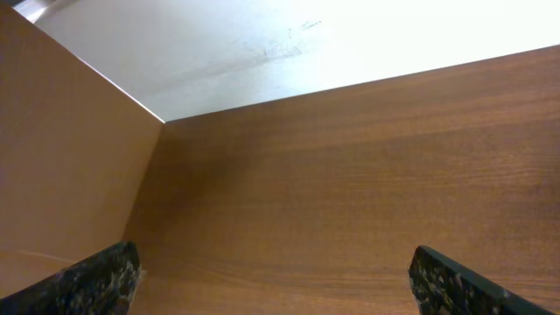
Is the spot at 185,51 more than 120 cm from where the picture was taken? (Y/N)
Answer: N
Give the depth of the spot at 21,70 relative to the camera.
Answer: Around 55.7 cm
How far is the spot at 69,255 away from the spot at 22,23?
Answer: Around 48.5 cm
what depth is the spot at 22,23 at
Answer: Around 57.1 cm
